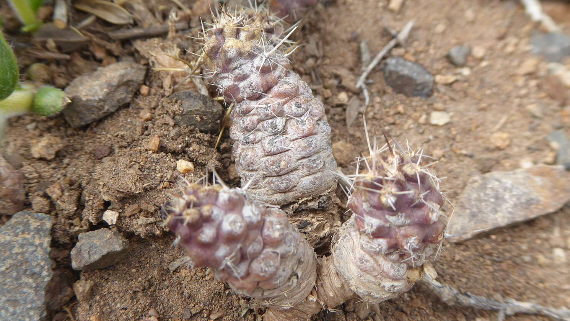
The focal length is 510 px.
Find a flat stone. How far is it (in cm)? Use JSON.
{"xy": [508, 199], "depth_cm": 9.9}
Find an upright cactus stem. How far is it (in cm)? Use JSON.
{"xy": [270, 113], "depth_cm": 8.8}
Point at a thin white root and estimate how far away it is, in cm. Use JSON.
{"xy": [544, 310], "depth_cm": 8.9}
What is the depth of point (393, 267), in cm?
7.7
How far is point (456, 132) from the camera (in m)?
0.11
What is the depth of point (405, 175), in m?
0.07
